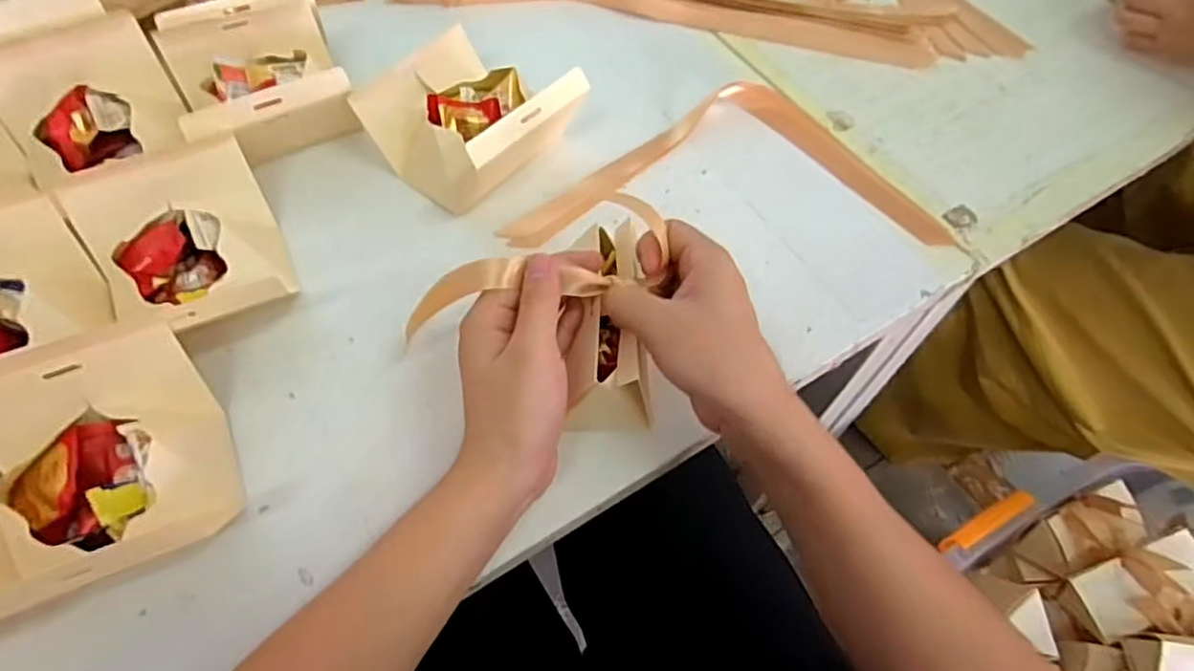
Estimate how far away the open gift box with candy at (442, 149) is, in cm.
56.1
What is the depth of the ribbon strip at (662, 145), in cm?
57.3
